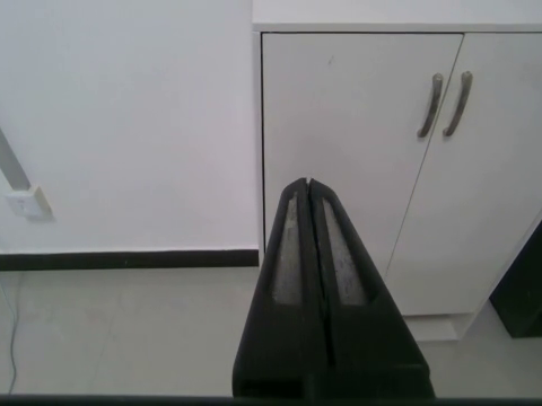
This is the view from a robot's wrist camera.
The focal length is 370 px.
Can you see the white cabinet? True or false?

True.

